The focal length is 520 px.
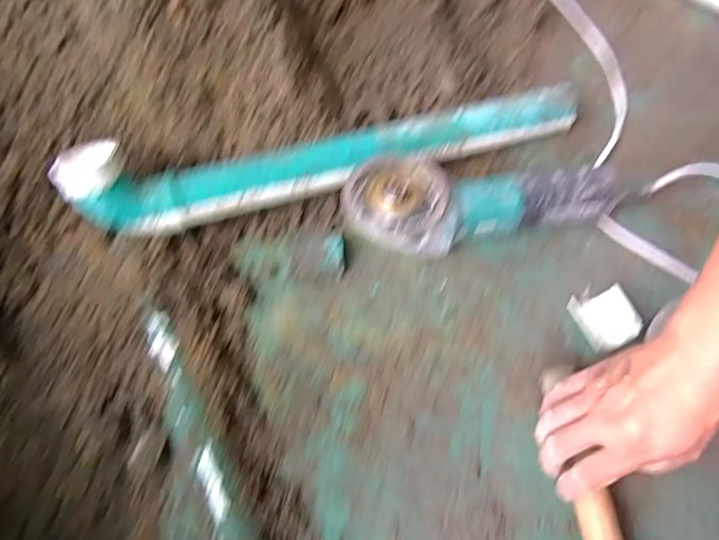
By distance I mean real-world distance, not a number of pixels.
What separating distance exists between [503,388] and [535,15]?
510 mm

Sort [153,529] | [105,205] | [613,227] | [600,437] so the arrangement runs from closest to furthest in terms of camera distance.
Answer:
[600,437]
[153,529]
[105,205]
[613,227]

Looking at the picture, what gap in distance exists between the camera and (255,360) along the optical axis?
1.707 feet

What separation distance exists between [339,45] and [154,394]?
1.455 ft

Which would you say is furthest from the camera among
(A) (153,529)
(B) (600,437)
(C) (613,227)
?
(C) (613,227)

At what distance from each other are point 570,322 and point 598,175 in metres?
0.154

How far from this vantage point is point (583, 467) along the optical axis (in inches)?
15.27

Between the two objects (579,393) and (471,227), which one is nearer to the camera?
(579,393)

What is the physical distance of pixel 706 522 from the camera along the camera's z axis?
0.441 metres

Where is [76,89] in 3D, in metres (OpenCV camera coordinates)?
(-0.299, -0.191, 0.562)

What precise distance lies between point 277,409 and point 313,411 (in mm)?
35

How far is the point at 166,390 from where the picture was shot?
485 mm

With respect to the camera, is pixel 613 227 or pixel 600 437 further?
pixel 613 227

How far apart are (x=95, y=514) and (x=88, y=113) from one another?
1.306 ft

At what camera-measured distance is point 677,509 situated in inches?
17.58

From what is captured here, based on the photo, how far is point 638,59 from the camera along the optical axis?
0.676 meters

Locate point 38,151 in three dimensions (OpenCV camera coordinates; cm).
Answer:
(-34.9, -12.9, 58.0)

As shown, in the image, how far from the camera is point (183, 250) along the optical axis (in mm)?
562

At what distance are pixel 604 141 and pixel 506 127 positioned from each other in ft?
0.460

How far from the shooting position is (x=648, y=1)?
725mm

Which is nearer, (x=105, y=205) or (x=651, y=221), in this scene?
(x=105, y=205)

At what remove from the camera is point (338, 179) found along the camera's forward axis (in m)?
0.552

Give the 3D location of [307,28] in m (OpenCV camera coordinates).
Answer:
(-0.058, -0.270, 0.585)
